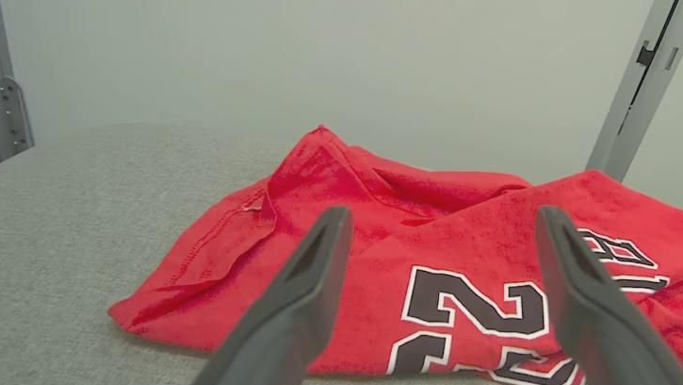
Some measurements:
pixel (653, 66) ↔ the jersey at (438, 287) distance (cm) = 62
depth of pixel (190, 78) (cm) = 78
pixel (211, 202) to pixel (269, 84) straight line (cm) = 44
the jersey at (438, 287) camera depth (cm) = 27
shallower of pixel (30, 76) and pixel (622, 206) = pixel (622, 206)
